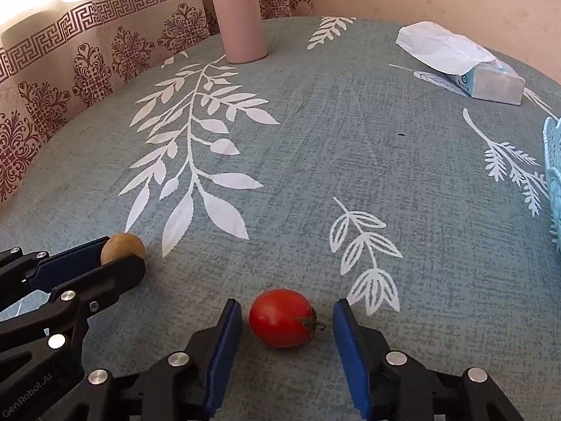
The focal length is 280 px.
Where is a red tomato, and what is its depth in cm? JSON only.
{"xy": [281, 317], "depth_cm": 10.6}
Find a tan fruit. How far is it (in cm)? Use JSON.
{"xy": [124, 244], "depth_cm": 13.1}
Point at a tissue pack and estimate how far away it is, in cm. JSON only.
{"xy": [489, 81], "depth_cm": 21.5}
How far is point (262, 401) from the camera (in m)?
0.102
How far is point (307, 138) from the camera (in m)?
0.209
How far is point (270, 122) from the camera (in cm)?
22.9
